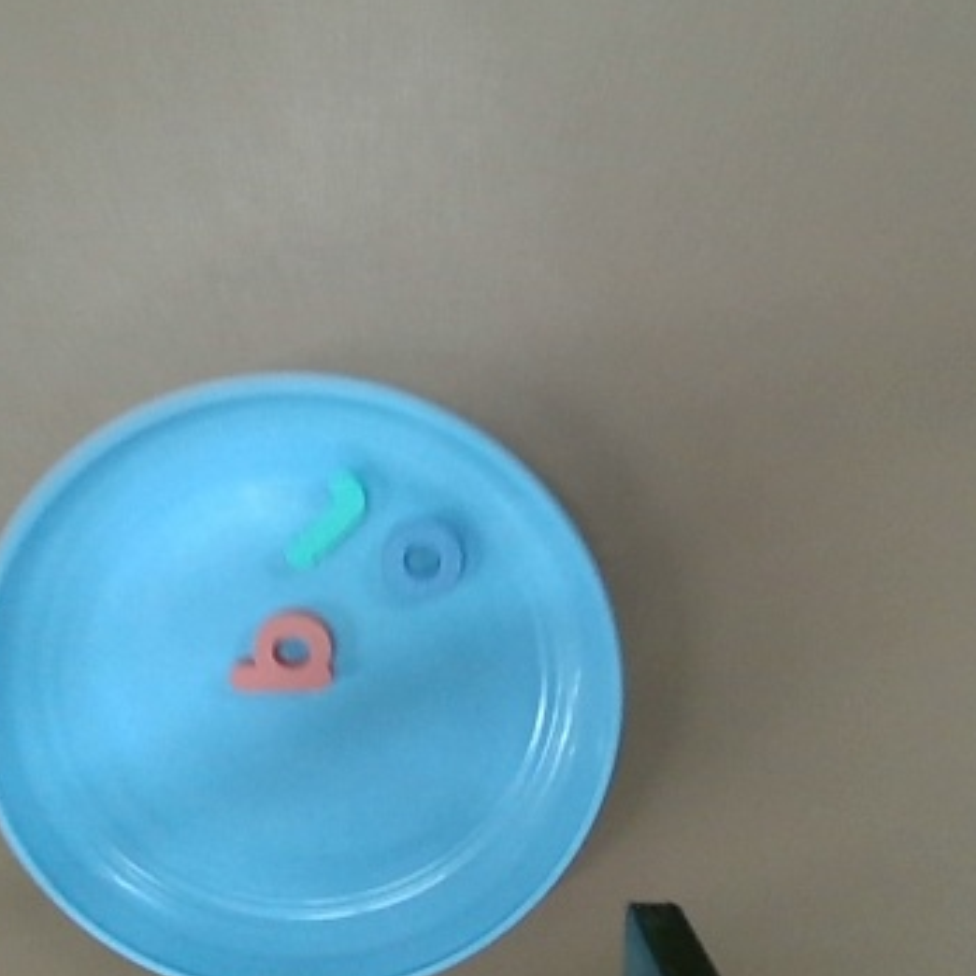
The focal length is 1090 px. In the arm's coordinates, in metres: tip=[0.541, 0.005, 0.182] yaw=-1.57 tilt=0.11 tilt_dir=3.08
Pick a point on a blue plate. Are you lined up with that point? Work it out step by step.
Blue plate: at (270, 839)
Going straight down, the gripper lands at: (346, 605)
Error right in the picture ≈ -0.026 m
Error up in the picture ≈ -0.077 m
Picture right, in the arm's axes = (cos(yaw), sin(yaw)) = (cos(-1.57), sin(-1.57)) = (0.001, -1.000)
Picture up, in the arm's axes = (-sin(yaw), cos(yaw)) = (1.000, 0.001)
Move = error right · picture right + error up · picture up = -0.026 · (0.001, -1.000) + (-0.077) · (1.000, 0.001) = (-0.077, 0.026) m
New position = tip + move = (0.541, 0.005) + (-0.077, 0.026) = (0.464, 0.031) m
Distance to move = √((-0.077)² + 0.026²) = 0.081 m
Lined up (within 0.02 m)? 0.081 ≥ 0.02, so no
